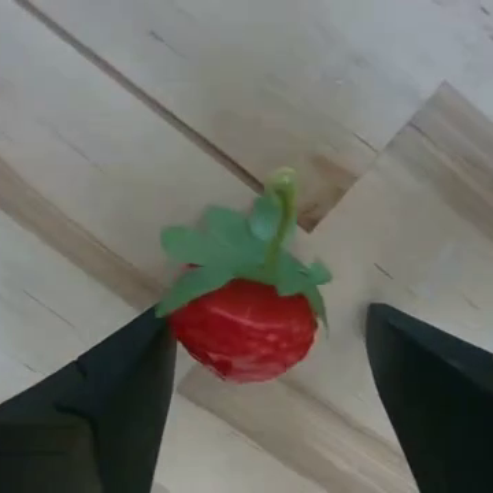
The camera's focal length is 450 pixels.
Could you estimate how far the red berry located at <245, 326> is from the fingertips of the gripper? -> 1.7 cm.
